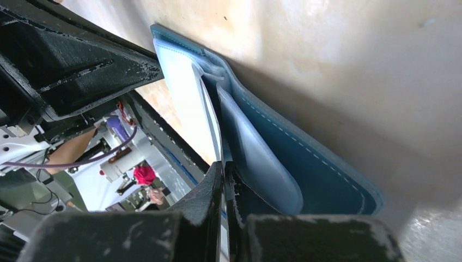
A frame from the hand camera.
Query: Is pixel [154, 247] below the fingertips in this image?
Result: Yes.
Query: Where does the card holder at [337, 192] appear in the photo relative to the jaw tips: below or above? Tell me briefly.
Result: The card holder at [337, 192] appears below the jaw tips in the photo.
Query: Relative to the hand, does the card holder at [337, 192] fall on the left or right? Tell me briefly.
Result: Aligning the TCP with the card holder at [337, 192] requires a shift to the right.
